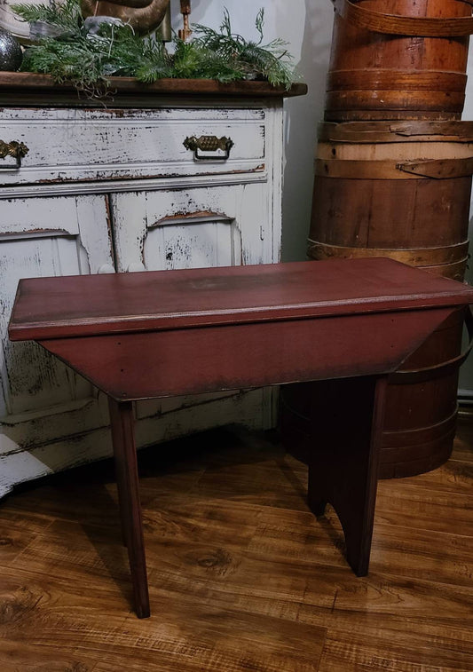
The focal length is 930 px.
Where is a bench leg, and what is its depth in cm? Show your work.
Position in the image: (130, 499)
Edge pixels: (119, 403), (142, 618)
Span in the image = sqrt((142 - 119)^2 + (618 - 403)^2) = 216 px
True span: about 37.2 cm
Depth = focal length * true span / span in the image = 930 * 37.2 / 216 = 160.2 cm
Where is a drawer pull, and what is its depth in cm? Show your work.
Position in the image: (208, 146)
Edge pixels: (184, 145), (231, 148)
Span in the image = sqrt((231 - 184)^2 + (148 - 145)^2) = 47 px
True span: about 9.5 cm
Depth = focal length * true span / span in the image = 930 * 9.5 / 47 = 188.0 cm
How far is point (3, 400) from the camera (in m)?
1.867
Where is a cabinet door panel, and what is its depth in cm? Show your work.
Position in the image: (192, 227)
Edge pixels: (115, 233), (270, 224)
Span in the image = sqrt((270 - 115)^2 + (233 - 224)^2) = 155 px
True span: about 32.1 cm
Depth = focal length * true span / span in the image = 930 * 32.1 / 155 = 192.6 cm
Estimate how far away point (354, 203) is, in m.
1.947
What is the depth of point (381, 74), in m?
1.872
